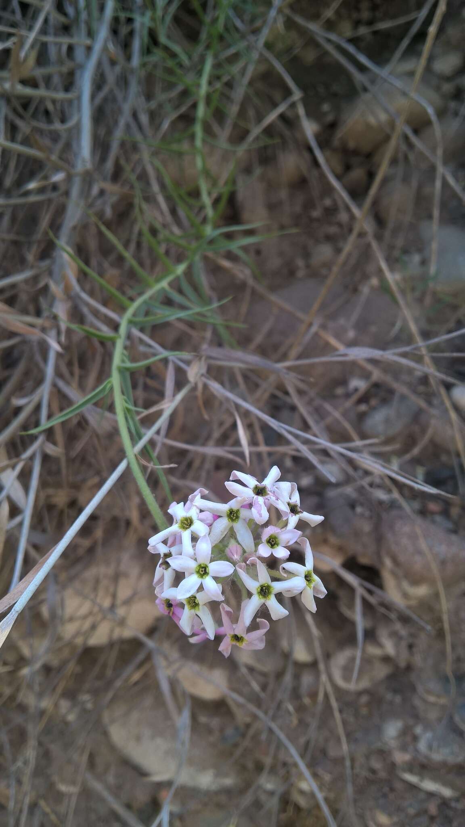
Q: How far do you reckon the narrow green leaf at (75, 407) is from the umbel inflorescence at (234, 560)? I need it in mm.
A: approximately 71 mm
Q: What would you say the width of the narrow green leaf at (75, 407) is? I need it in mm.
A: approximately 3 mm
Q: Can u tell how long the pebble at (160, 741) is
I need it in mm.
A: approximately 71 mm
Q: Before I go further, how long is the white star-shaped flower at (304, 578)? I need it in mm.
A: approximately 18 mm
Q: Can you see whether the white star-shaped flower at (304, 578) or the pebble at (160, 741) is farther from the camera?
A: the pebble
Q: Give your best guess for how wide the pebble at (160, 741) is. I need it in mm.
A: approximately 37 mm
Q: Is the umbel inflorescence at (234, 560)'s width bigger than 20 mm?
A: yes
